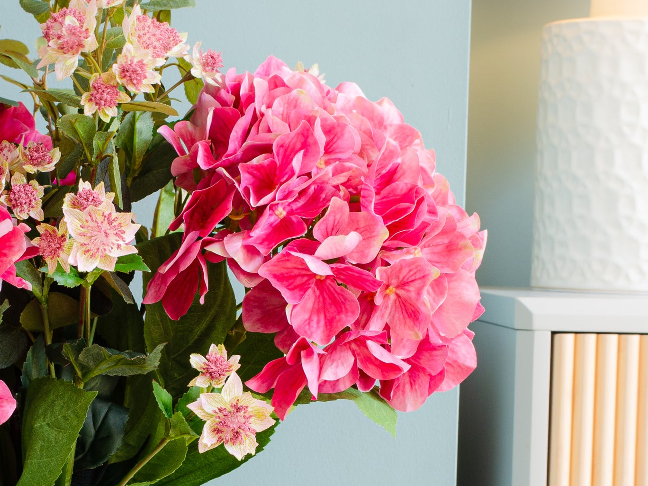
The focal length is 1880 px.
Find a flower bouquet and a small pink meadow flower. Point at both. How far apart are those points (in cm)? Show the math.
Flower bouquet: pixel (50, 338), depth ≈ 108.0 cm
Small pink meadow flower: pixel (231, 418), depth ≈ 99.1 cm
Difference in the image plane ≈ 10.9 cm
Depth difference = 108.0 - 99.1 = 8.9 cm
Total distance = sqrt(difference in the image plane^2 + depth difference^2) = sqrt(10.9^2 + 8.9^2) = 14.1 cm
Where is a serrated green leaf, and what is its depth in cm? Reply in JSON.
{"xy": [42, 449], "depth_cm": 103.2}
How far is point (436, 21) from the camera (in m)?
1.391
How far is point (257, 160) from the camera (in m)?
0.970
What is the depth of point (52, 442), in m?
1.029
